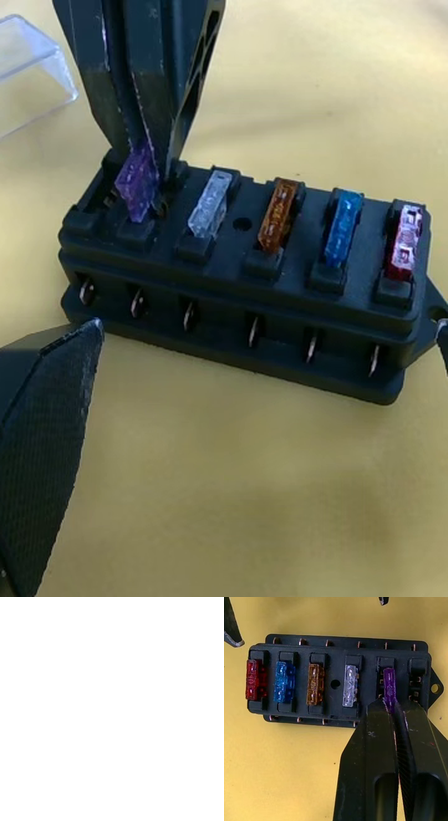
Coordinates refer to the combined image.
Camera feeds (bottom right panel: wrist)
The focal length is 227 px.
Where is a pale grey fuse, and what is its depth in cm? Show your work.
Pixel: (351, 686)
Edges: (349, 707), (352, 665)
Size in pixels = √((352 - 349)² + (707 - 665)²) = 42 px
Physical size ≈ 2.1 cm
Distance = focal length · physical size / size in pixels = 227 · 2.1 / 42 = 11.4 cm
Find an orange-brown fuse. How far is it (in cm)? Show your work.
Pixel: (313, 684)
Edges: (314, 705), (316, 664)
Size in pixels = √((316 - 314)² + (705 - 664)²) = 41 px
Physical size ≈ 2.1 cm
Distance = focal length · physical size / size in pixels = 227 · 2.1 / 41 = 11.6 cm
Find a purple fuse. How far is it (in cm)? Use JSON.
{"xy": [388, 691], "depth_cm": 10.6}
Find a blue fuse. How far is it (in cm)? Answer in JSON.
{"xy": [284, 682], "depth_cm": 11.4}
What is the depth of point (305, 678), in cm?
11.9
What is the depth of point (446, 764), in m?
0.061
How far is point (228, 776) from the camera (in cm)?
14.8
